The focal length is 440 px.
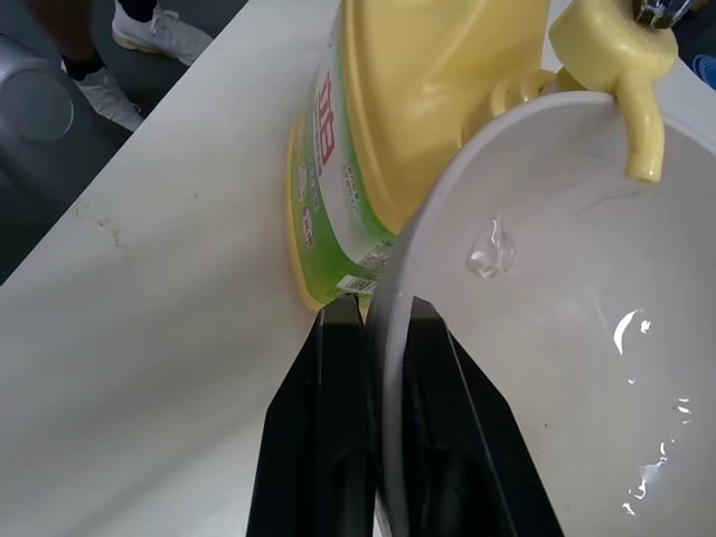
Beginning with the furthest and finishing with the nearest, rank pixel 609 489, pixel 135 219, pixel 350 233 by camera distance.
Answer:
pixel 135 219
pixel 350 233
pixel 609 489

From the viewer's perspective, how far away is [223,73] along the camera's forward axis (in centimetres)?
28.7

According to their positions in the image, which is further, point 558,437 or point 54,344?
point 54,344

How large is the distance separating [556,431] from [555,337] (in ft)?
0.094

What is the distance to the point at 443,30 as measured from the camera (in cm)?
13.1

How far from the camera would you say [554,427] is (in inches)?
5.28

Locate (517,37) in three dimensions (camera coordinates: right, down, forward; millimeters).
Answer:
(49, -69, 131)

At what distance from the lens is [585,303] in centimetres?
14.1

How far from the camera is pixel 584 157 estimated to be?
11.1 centimetres

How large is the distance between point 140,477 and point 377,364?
176 millimetres

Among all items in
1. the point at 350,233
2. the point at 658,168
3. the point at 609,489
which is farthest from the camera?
the point at 350,233

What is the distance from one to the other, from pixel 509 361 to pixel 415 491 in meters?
0.083

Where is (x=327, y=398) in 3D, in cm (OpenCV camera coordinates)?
(-0.3, 1.8, 6.1)

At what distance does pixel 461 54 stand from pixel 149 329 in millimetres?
185

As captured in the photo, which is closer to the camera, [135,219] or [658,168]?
[658,168]

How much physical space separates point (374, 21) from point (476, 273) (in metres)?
0.088

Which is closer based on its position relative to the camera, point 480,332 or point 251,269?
point 480,332

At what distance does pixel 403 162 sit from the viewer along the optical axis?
13.2 cm

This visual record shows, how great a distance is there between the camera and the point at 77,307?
0.212m

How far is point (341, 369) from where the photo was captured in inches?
2.55

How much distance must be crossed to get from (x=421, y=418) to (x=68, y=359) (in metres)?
0.201

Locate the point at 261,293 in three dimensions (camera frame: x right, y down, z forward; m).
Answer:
(-0.050, 0.014, 0.242)

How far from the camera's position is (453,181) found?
0.080 meters
